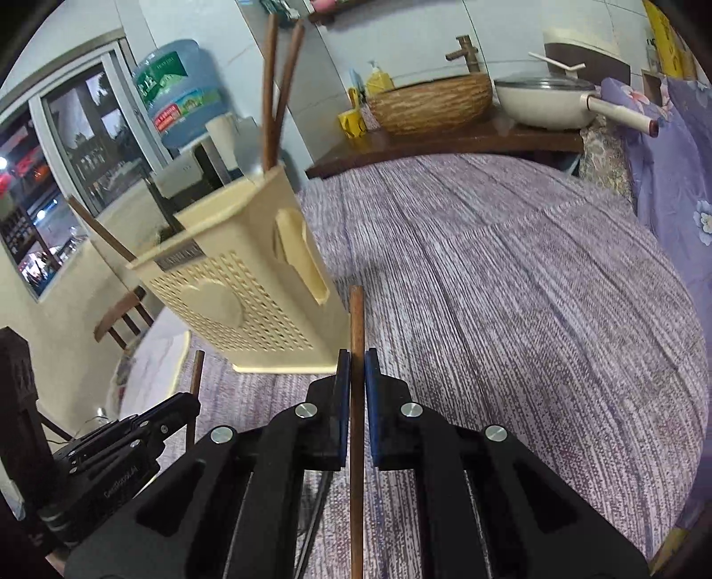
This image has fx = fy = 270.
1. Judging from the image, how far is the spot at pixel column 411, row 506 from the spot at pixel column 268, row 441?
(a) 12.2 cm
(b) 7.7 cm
a
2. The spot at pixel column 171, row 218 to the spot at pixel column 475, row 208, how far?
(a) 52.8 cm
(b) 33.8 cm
b
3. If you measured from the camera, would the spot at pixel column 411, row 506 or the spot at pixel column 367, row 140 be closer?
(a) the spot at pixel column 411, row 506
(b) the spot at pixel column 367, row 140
a
